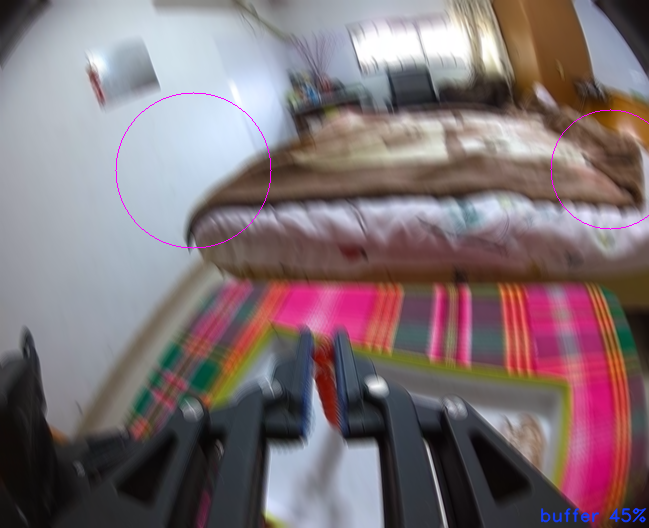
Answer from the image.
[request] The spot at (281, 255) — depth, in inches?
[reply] Approximately 25.7 in
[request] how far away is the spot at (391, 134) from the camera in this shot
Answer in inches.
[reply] Approximately 34.1 in
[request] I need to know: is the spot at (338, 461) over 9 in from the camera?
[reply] No
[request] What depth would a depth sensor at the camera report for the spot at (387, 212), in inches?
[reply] Approximately 20.2 in
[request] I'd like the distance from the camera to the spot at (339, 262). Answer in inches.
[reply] Approximately 23.6 in
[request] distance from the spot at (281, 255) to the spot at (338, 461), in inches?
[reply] Approximately 21.5 in
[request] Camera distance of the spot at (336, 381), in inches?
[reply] Approximately 3.5 in
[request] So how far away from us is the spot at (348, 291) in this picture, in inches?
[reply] Approximately 11.7 in
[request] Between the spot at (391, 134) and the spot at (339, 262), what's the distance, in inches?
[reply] Approximately 23.6 in
